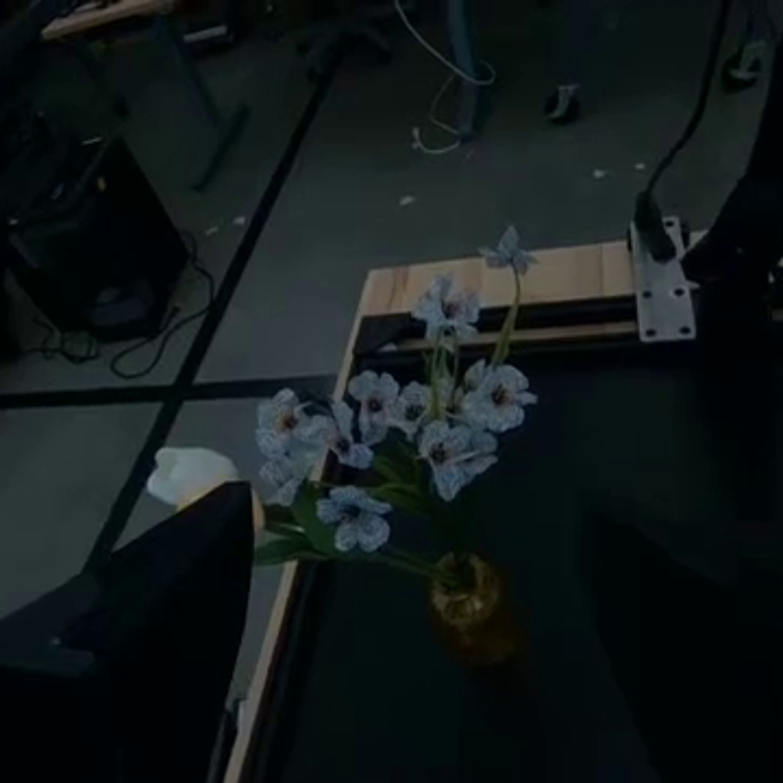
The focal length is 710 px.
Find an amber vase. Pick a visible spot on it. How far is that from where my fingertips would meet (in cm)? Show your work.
Where the fingertips would meet: pixel (424, 521), depth ≈ 11.0 cm
Amber vase: pixel (473, 618), depth ≈ 48.6 cm
Forward = object depth - fingertip depth = 48.6 - 11.0 = 37.6 cm
Right of the fingertips ≈ 6.9 cm
Down from the fingertips ≈ 13.3 cm
Total distance = √(forward² + right² + down²) = √(37.6² + 6.9² + 13.3²) = 40.5 cm
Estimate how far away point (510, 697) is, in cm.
51.9
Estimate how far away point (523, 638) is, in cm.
54.4
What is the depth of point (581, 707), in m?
0.50
